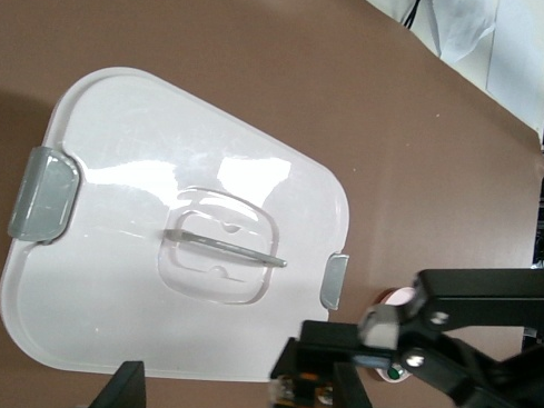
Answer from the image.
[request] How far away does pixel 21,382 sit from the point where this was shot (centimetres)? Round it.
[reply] Approx. 42 centimetres.
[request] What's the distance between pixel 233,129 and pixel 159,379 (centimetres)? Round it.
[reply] Approx. 32 centimetres.
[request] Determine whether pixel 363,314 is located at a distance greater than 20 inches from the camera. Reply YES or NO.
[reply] YES.
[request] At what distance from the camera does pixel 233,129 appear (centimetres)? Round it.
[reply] Approx. 39 centimetres.
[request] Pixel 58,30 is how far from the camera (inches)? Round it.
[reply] Approx. 17 inches.
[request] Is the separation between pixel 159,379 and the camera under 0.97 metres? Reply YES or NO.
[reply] YES.
